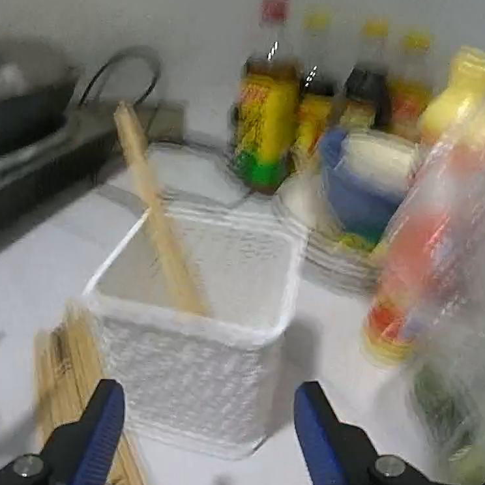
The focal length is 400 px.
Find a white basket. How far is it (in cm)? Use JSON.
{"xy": [198, 381], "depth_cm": 21.1}
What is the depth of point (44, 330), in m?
0.33
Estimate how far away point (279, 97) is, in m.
0.43
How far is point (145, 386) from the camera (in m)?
0.23
